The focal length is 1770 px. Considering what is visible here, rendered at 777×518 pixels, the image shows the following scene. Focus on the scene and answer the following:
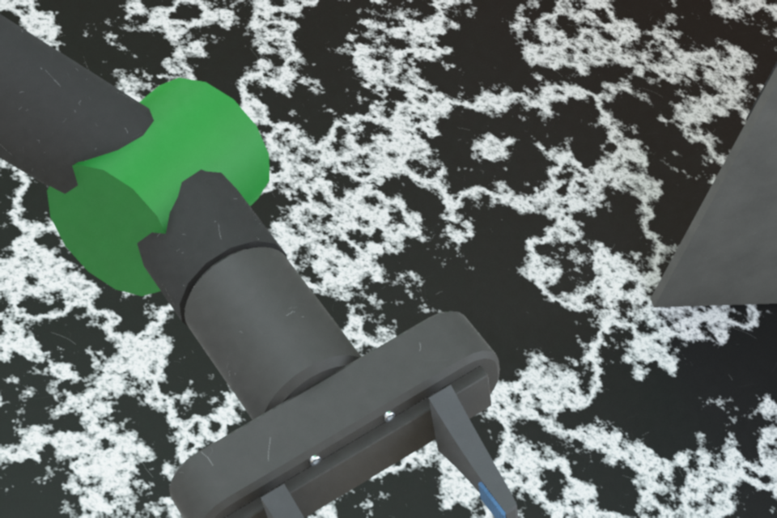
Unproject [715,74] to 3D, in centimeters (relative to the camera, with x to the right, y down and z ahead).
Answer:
(46.3, -26.2, 251.0)

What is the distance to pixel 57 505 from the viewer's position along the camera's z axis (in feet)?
5.954

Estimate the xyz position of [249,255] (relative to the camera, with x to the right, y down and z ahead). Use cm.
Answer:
(-5.8, -0.2, 73.6)

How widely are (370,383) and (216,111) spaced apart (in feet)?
0.526

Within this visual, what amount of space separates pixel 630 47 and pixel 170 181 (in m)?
1.820

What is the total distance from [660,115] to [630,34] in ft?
0.525

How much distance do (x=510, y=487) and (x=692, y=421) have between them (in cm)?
26.2

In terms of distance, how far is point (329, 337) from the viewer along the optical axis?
712 millimetres

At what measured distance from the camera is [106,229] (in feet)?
2.533

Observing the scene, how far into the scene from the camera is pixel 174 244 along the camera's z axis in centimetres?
74.7

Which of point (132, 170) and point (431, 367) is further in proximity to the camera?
point (132, 170)

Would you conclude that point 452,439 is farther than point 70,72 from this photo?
No

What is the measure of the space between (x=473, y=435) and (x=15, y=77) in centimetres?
24.4

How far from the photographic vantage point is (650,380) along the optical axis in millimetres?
2110

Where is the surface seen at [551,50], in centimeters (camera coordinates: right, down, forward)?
(22.7, -29.0, 246.0)

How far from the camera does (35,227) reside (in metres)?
2.044

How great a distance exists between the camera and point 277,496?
0.673 m

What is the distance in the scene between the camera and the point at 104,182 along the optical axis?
29.65 inches

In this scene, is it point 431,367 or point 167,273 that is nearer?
point 431,367

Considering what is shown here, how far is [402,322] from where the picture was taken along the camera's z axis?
207.9 cm

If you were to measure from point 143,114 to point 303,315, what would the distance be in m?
0.126
